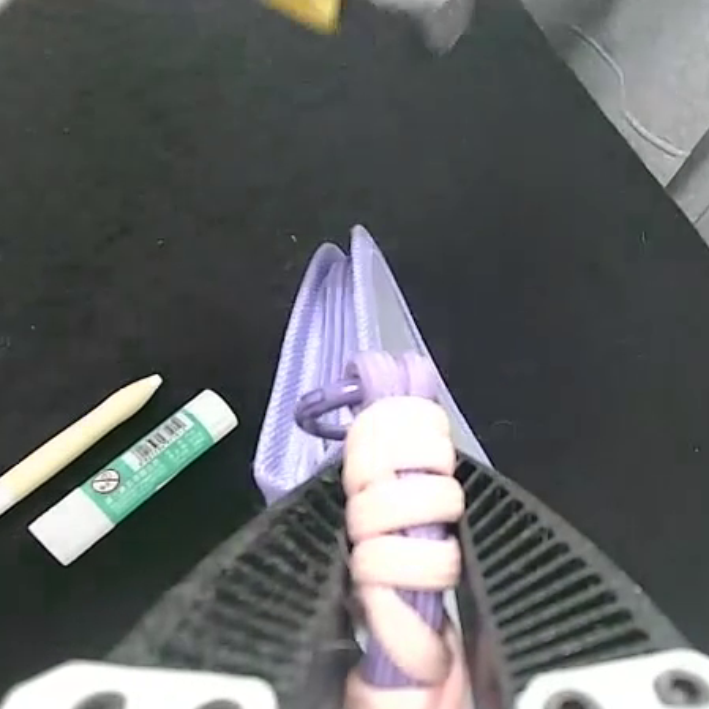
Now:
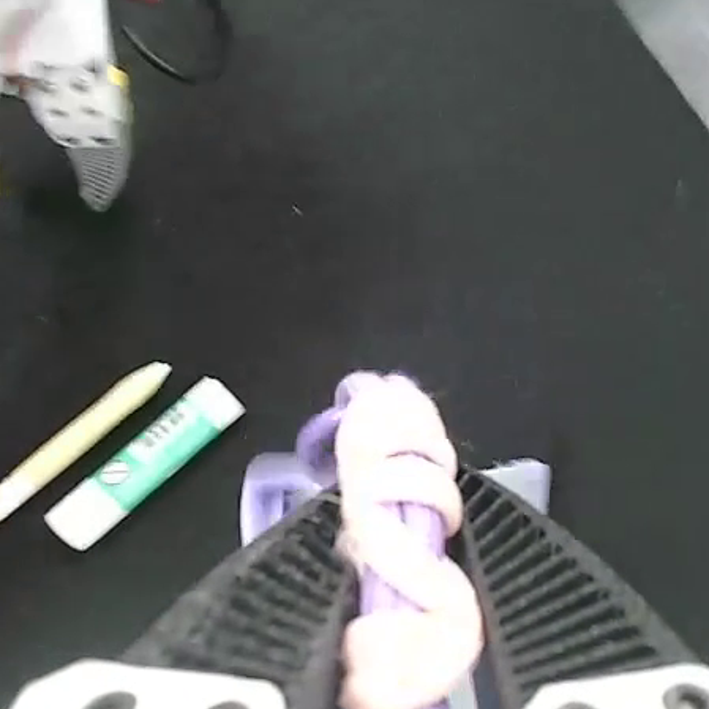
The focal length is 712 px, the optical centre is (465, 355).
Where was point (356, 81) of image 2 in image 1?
[344, 132]
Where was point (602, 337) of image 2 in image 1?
[574, 367]
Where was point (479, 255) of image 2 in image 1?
[459, 289]
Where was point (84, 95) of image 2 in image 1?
moved
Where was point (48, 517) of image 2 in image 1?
[32, 527]
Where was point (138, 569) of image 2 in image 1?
[123, 585]
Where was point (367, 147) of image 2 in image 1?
[354, 189]
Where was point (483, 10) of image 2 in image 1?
[456, 81]
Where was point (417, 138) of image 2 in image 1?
[400, 184]
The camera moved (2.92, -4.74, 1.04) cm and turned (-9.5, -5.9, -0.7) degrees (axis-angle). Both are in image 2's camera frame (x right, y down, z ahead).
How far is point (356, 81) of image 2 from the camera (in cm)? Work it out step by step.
Same point in image 1: (344, 132)
Lens distortion: small
Without the rotation = (344, 132) rotated by (9.5, 5.9, 0.7) degrees = (416, -3)
Shift in y = -3 - 81 = -84 px
Pixels from centre = -3 - 355 = -358 px
Depth = (focal length · move down - pixels from centre · move ahead) / shift = (712 · (-4.74) - (-358) · 1.04) / (-84) = (-3374.88 - (-372.32)) / (-84) = -3002.56 / (-84) = 35.7 cm
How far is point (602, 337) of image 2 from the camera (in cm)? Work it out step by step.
Same point in image 1: (574, 367)
Lens distortion: small
Without the rotation = (574, 367) rotated by (9.5, 5.9, 0.7) degrees = (653, 249)
Shift in y = 249 - 337 = -88 px
Pixels from centre = 249 - 355 = -106 px
Depth = (focal length · move down - pixels from centre · move ahead) / shift = (712 · (-4.74) - (-106) · 1.04) / (-88) = (-3374.88 - (-110.24)) / (-88) = -3264.64 / (-88) = 37.1 cm
